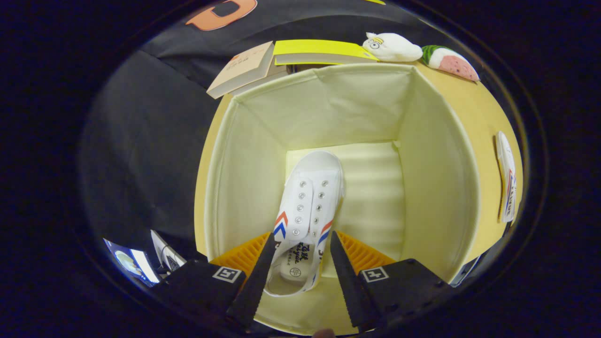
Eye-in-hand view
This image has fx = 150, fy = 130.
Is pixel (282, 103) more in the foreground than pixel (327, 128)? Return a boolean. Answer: true
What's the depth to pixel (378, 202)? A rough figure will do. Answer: 208 millimetres
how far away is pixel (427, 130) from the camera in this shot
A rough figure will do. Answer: 100 millimetres
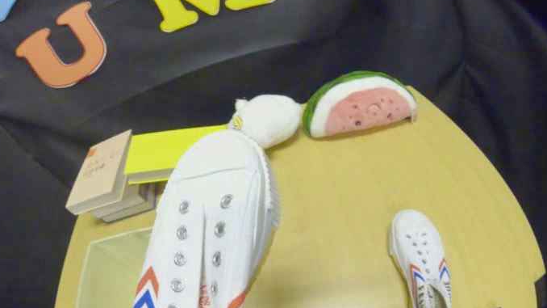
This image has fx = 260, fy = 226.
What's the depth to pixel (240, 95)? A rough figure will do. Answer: 837 millimetres
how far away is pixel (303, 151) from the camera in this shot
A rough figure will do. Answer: 650 millimetres
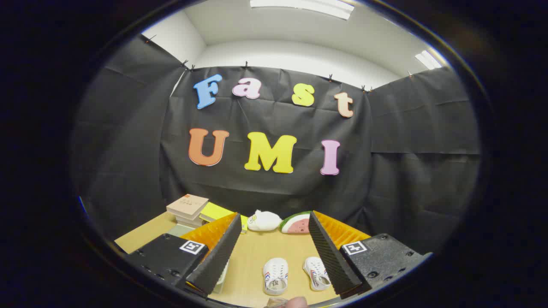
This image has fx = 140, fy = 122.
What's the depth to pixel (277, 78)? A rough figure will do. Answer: 1017 millimetres
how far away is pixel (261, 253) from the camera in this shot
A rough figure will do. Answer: 452 millimetres
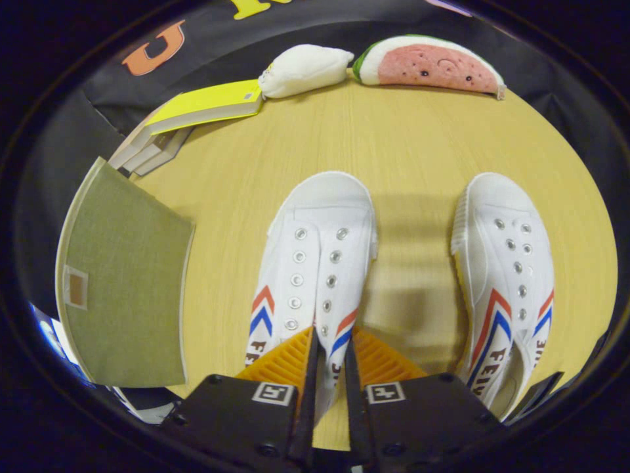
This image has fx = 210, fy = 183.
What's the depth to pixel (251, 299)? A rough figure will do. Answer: 189 millimetres
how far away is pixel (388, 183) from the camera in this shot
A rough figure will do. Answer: 197 millimetres
